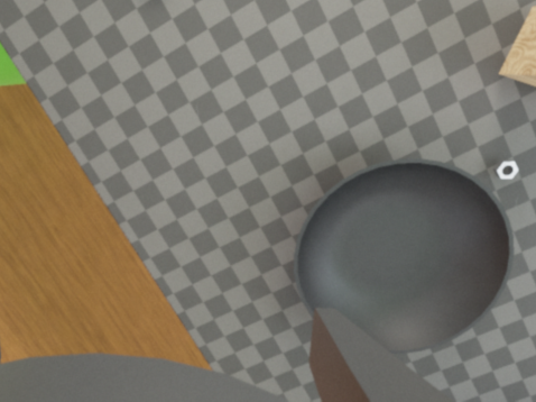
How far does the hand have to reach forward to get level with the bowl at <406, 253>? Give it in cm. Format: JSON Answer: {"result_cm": 22.4}
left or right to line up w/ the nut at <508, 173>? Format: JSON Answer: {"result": "right"}
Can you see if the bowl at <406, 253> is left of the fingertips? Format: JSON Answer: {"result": false}
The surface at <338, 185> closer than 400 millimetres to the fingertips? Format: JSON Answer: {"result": true}
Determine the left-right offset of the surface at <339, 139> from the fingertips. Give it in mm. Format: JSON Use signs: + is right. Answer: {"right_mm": 119}
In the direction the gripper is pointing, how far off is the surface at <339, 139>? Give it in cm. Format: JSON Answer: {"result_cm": 23.3}
